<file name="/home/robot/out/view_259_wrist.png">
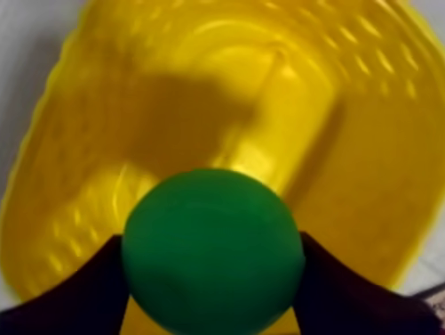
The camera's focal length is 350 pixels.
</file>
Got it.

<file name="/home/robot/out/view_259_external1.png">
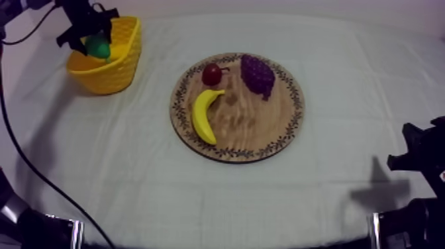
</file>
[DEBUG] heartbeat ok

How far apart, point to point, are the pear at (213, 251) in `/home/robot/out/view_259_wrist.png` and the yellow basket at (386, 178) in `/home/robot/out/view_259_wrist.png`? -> 5.1 in
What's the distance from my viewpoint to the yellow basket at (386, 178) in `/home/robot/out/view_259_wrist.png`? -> 7.2 in
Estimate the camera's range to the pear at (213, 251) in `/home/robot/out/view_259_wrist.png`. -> 4.0 in
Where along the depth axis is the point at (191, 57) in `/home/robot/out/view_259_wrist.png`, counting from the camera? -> 9.3 in
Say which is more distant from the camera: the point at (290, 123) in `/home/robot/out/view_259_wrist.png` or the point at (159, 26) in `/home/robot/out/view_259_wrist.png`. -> the point at (290, 123) in `/home/robot/out/view_259_wrist.png`
